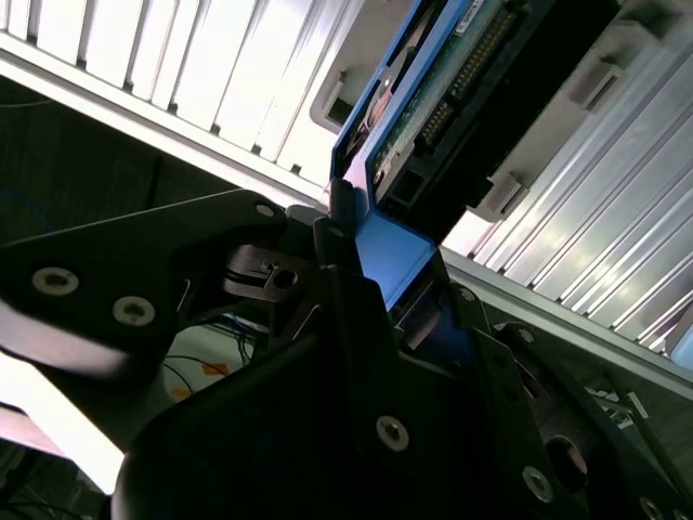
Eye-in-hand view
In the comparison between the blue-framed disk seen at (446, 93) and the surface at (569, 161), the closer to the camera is the blue-framed disk seen at (446, 93).
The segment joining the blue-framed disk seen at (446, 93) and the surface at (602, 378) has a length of 188 cm.
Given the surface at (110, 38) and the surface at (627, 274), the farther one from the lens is the surface at (627, 274).
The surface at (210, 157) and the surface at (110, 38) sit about 12 cm from each other.
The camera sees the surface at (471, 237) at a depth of 43 cm.
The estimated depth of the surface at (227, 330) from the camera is 140 cm.
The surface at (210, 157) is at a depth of 40 cm.
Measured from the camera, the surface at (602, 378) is 164 cm away.
